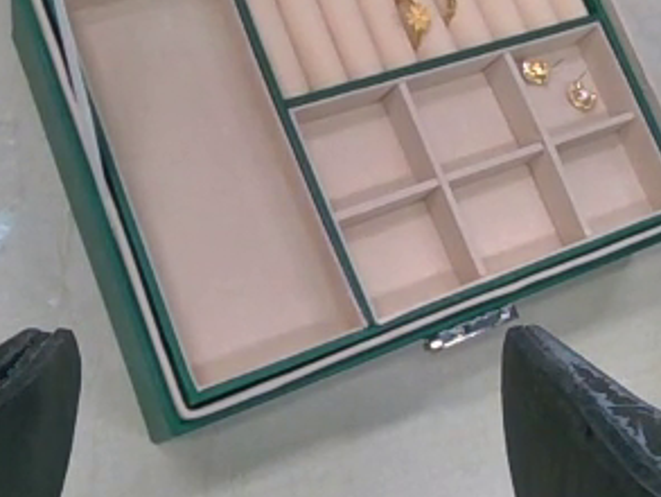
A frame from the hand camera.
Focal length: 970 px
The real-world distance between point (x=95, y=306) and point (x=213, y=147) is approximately eight centimetres.
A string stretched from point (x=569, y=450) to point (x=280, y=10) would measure twenty-eight centimetres.
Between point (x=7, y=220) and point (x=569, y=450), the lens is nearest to point (x=569, y=450).
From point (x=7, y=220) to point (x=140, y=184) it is six centimetres.
